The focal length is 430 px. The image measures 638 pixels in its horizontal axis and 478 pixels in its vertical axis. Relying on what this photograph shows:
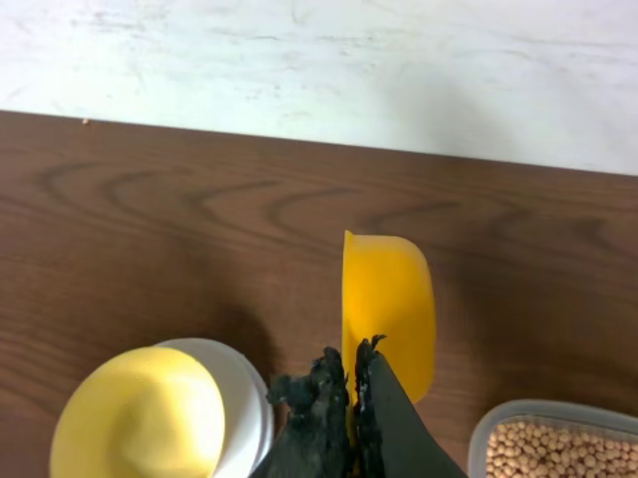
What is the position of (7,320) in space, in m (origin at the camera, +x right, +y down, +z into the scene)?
(-0.309, 0.081, 0.439)

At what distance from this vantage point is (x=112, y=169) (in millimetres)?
529

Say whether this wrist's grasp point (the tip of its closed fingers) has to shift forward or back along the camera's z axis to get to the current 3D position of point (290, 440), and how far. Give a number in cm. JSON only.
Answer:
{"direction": "back", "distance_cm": 2.9}

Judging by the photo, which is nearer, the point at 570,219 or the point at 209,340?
the point at 209,340

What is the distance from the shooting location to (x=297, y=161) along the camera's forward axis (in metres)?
0.51

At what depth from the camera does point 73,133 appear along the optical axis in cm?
56.6

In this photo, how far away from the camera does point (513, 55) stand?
1.239 ft

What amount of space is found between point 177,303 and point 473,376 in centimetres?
28.9

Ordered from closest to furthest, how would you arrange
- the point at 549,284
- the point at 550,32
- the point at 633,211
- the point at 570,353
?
the point at 550,32
the point at 570,353
the point at 549,284
the point at 633,211

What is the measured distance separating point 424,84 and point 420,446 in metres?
0.42

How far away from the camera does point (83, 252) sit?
18.62 inches

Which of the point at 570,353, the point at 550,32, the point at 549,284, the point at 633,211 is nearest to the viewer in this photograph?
the point at 550,32

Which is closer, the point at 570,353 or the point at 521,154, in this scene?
the point at 570,353

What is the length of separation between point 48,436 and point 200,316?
0.520ft

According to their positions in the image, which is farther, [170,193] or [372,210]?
[170,193]

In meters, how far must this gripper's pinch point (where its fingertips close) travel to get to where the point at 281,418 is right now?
0.30

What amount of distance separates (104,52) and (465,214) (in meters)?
0.43

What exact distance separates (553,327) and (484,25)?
10.93 inches

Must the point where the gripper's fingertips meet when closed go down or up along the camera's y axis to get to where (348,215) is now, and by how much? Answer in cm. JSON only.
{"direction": "up", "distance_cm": 6.0}

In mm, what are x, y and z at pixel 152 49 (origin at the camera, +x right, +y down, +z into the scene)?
(-174, -198, 456)

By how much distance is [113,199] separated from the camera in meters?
0.51

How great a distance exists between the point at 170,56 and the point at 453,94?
0.973 ft

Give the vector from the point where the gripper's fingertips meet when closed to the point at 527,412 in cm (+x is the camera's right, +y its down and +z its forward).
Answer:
(14.2, 8.7, 19.9)

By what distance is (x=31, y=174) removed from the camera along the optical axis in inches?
21.09

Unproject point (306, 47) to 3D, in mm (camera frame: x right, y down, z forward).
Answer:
(-12, -185, 414)

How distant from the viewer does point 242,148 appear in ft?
1.74

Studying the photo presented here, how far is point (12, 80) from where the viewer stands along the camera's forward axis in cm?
54.1
